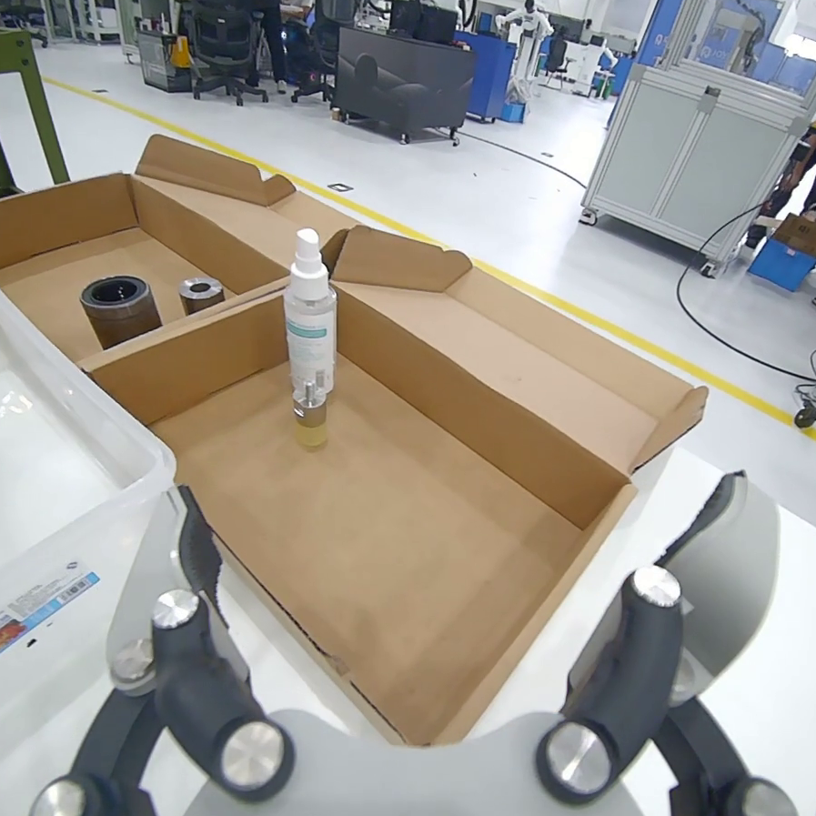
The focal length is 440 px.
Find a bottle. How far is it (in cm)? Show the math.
Pixel: (308, 314)
Endpoints: (310, 228), (310, 381)
Size in the image = 381 - 228 = 153 px
Real size ≈ 11.0 cm
Distance = focal length · real size / size in the image = 440 · 11.0 / 153 = 31.6 cm
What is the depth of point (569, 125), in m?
5.24
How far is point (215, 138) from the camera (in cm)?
260.7
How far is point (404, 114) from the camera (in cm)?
306.4
